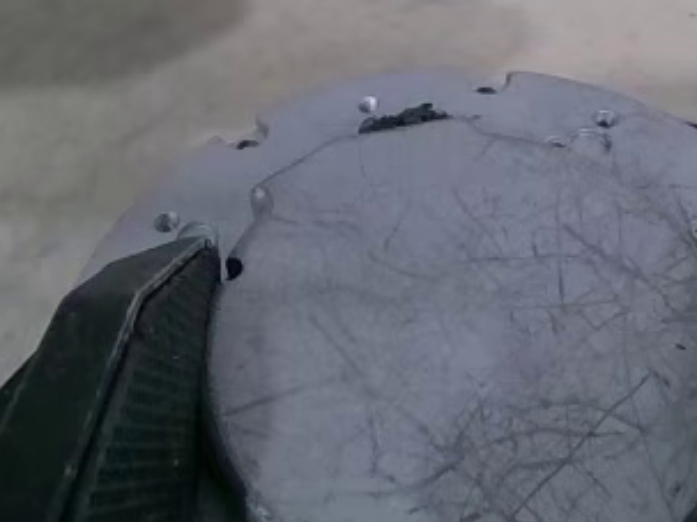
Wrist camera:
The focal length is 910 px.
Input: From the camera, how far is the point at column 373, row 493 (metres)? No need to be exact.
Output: Around 0.09 m
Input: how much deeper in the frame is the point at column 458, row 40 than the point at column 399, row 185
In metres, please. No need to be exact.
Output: Around 0.07 m
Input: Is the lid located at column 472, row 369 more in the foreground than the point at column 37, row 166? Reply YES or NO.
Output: YES
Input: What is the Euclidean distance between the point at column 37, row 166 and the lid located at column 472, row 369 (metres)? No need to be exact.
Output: Around 0.10 m
